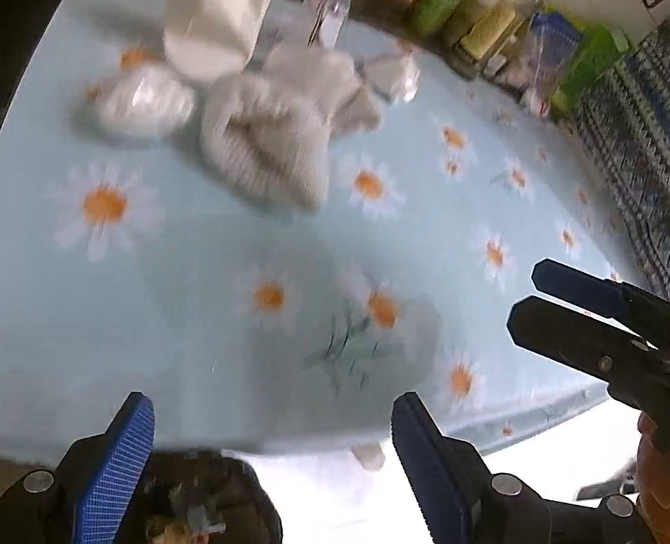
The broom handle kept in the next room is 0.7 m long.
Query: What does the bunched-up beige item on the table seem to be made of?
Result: It seems to be made of knitted fabric.
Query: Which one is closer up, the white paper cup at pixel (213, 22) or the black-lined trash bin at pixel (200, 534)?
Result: white paper cup
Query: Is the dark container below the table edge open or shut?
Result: open
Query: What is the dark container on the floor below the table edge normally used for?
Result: holding rubbish
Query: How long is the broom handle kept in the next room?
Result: 0.7 m
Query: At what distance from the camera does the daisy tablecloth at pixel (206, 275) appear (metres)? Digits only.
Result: 0.213
